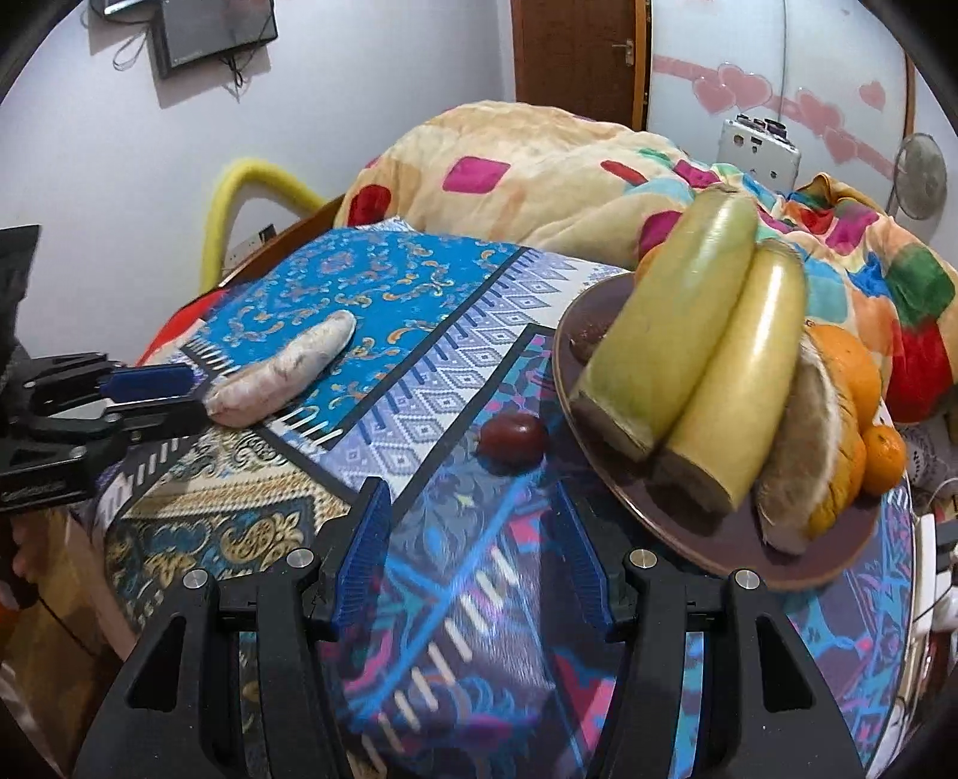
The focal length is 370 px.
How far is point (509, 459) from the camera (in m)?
0.143
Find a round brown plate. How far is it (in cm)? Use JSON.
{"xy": [723, 545], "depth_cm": 9.7}
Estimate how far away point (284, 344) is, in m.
0.211
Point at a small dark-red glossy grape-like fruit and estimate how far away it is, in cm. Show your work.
Pixel: (514, 439)
Edge pixels: (479, 434), (547, 444)
Apparent size = sqrt((547 - 479)^2 + (444 - 434)^2) = 69 px
True size: about 2.6 cm
Depth = focal length * true size / apparent size = 370 * 2.6 / 69 = 13.9 cm
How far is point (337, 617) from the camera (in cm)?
6.1
